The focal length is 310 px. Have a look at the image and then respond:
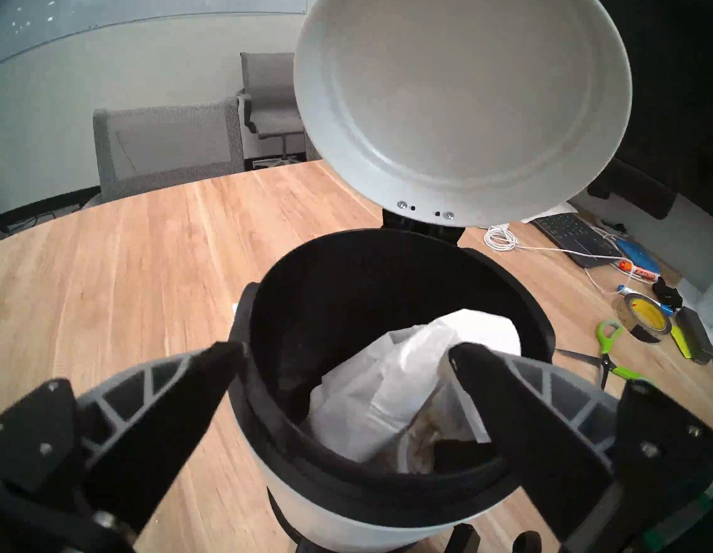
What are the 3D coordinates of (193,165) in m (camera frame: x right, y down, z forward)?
(-0.502, -0.339, 0.878)

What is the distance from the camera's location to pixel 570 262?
63.2 cm

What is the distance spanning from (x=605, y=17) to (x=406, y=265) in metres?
0.17

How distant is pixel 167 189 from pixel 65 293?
385mm

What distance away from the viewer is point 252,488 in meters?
0.29

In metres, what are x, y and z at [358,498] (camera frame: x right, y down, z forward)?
(0.001, 0.074, 0.096)

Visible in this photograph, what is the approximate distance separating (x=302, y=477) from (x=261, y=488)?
0.25 meters

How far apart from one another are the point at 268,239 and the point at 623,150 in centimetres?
82.9

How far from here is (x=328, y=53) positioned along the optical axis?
0.15m

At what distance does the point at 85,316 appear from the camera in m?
0.41

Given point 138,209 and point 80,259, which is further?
point 138,209

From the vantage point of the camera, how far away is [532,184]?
7.37 inches

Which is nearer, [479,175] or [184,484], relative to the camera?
[479,175]

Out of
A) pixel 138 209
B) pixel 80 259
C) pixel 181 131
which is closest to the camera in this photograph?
pixel 80 259

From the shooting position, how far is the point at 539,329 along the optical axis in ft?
0.48

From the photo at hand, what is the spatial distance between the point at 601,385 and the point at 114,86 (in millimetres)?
2748

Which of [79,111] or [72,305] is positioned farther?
[79,111]

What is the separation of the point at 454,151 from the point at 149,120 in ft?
3.17

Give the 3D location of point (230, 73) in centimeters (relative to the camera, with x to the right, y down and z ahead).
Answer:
(-91.4, -147.0, 198.8)

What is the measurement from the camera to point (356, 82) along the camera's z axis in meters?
0.17

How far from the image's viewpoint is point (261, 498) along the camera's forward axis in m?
0.28

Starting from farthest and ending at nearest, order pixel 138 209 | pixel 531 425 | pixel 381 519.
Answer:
pixel 138 209
pixel 381 519
pixel 531 425

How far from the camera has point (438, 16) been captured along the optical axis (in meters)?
0.13
